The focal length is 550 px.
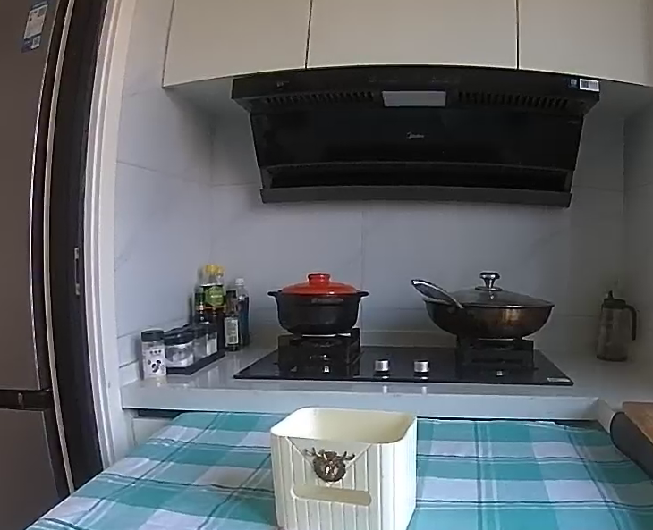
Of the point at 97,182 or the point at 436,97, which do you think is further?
the point at 436,97

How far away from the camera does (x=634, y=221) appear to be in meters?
1.38

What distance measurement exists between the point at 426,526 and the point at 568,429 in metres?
0.48

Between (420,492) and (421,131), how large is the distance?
1011mm

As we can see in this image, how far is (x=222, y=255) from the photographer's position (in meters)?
1.74

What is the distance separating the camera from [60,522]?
24.67 inches

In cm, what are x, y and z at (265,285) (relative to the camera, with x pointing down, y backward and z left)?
(6.0, -170.8, 19.0)

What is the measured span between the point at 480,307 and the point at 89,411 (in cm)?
90.6

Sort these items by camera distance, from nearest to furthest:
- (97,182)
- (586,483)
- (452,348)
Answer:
(586,483) → (97,182) → (452,348)

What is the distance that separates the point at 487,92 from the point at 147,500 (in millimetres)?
1113

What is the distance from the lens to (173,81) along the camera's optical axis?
1.36 meters

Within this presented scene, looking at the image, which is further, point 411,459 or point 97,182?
point 97,182

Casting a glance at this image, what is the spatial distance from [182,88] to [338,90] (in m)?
0.42

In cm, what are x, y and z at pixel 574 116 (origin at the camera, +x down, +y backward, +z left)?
(-42.6, -132.8, -62.8)

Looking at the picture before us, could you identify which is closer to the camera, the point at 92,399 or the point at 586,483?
the point at 586,483

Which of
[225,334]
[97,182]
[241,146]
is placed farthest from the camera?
[241,146]

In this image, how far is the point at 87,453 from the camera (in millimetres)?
1118

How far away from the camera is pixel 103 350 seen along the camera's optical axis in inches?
43.94

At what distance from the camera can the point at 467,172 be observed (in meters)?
1.48

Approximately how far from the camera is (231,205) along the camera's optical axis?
5.679 ft

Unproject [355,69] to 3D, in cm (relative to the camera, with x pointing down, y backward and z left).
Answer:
(-48.1, -128.5, -5.2)

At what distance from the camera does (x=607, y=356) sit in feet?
4.58

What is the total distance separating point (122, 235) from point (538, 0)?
44.17 inches
